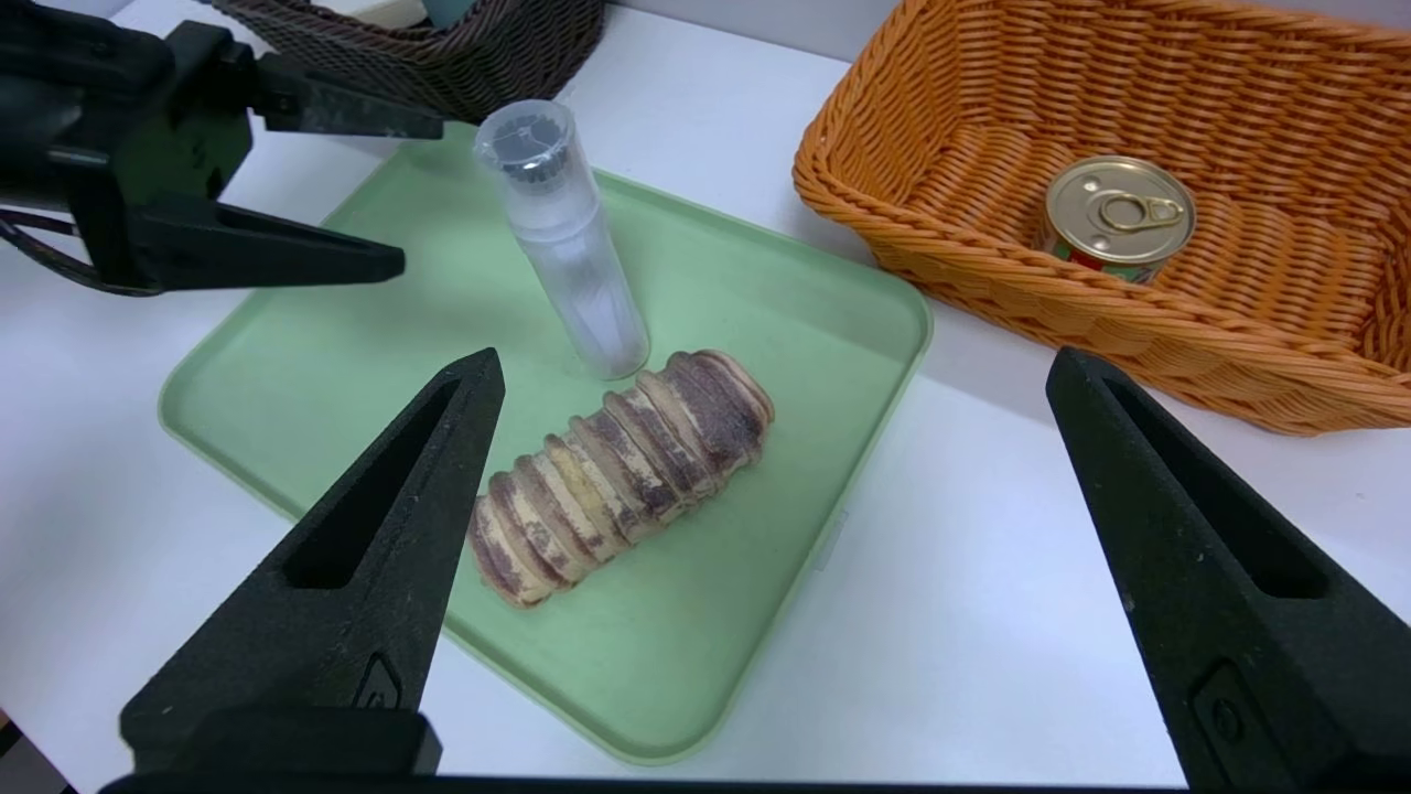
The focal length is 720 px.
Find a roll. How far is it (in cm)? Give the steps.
Pixel: (618, 475)
Endpoints: (477, 563), (757, 382)
Span in the image = sqrt((757 - 477)^2 + (563 - 382)^2) = 333 px
Real span: about 15.0 cm
Distance from the camera = focal length * real span / span in the image = 720 * 15.0 / 333 = 32.4 cm
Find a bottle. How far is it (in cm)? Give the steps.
Pixel: (561, 238)
Endpoints: (527, 258), (606, 221)
Span in the image = sqrt((606 - 527)^2 + (258 - 221)^2) = 87 px
Real span: about 3.6 cm
Distance from the camera = focal length * real span / span in the image = 720 * 3.6 / 87 = 29.8 cm
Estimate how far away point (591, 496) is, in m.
0.31
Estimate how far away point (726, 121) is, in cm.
47.8
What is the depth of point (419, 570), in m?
0.08
